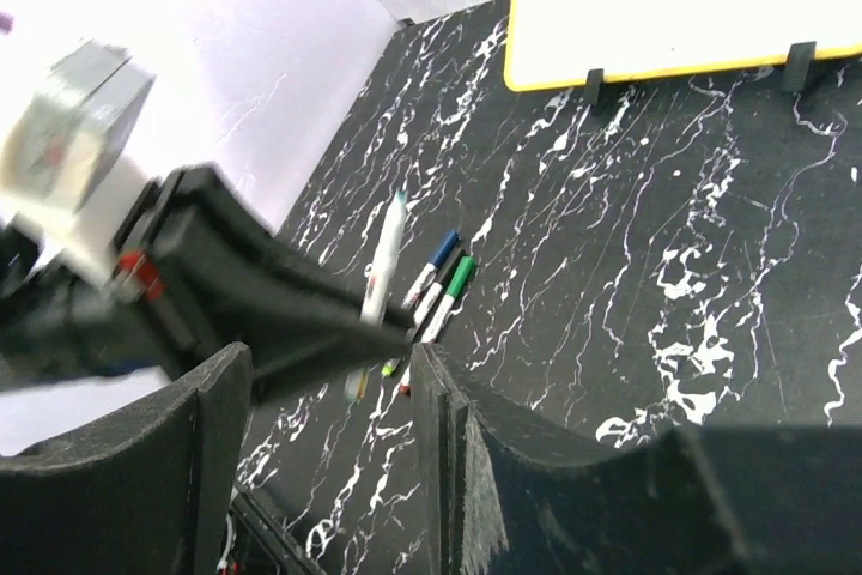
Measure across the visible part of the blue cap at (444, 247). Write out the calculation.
True size ≈ 4.1 cm
Edges: (433, 265), (456, 231)
Size in the image = √((456 - 433)² + (265 - 231)²) = 41 px
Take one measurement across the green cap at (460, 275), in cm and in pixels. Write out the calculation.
True size ≈ 4.1 cm
Edges: (451, 296), (470, 257)
Size in the image = √((470 - 451)² + (296 - 257)²) = 43 px
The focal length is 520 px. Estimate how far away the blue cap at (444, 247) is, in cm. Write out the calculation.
Depth = focal length · true size / size in the image = 520 · 4.1 / 41 = 52.0 cm
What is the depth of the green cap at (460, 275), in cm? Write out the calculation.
Depth = focal length · true size / size in the image = 520 · 4.1 / 43 = 49.6 cm
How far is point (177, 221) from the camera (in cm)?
19.1
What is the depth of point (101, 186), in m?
0.184
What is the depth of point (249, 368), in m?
0.144
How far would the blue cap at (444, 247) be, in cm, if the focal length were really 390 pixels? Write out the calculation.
Depth = focal length · true size / size in the image = 390 · 4.1 / 41 = 39.0 cm
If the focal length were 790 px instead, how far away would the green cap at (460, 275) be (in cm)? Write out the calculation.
Depth = focal length · true size / size in the image = 790 · 4.1 / 43 = 75.3 cm
